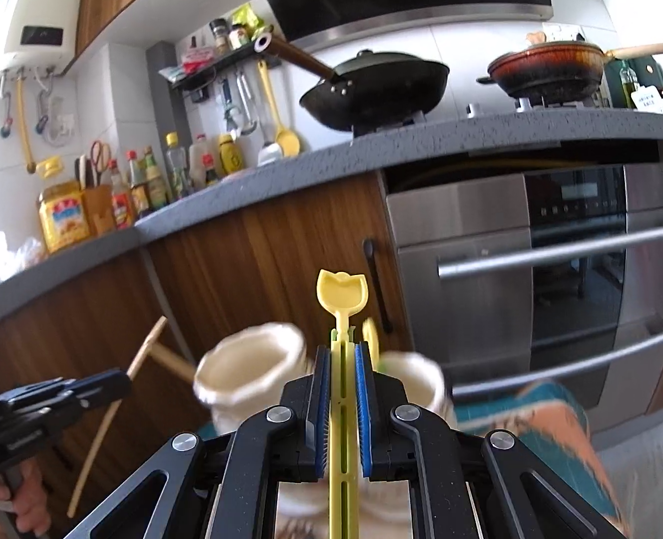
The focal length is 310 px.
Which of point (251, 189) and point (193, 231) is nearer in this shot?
point (251, 189)

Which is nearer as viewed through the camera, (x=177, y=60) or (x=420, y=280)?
(x=420, y=280)

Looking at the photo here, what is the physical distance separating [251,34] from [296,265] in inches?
32.67

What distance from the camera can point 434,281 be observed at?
16.86 inches

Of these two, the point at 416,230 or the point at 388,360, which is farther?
the point at 416,230

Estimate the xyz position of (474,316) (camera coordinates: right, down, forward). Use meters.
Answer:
(0.219, 0.071, 0.431)

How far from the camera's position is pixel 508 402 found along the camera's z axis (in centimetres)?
25.7

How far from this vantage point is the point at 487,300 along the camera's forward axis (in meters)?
0.417

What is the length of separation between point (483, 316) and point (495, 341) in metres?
0.054

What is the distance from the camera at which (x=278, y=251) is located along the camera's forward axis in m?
0.471

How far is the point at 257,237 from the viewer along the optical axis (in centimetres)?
47.1

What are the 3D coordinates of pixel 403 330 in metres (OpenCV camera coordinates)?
(0.113, 0.096, 0.466)

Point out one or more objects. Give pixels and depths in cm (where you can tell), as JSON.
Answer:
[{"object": "black wok", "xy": [378, 86], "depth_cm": 51.4}, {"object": "steel oven", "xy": [569, 268]}, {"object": "yellow-green utensil", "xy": [341, 429], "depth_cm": 9.9}, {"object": "grey countertop", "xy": [394, 148], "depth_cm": 35.4}]

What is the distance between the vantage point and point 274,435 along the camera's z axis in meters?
0.070

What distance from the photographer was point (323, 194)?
0.424 meters

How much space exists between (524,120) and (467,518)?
409 millimetres

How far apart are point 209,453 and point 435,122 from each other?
1.259 feet

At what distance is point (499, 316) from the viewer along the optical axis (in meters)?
0.421
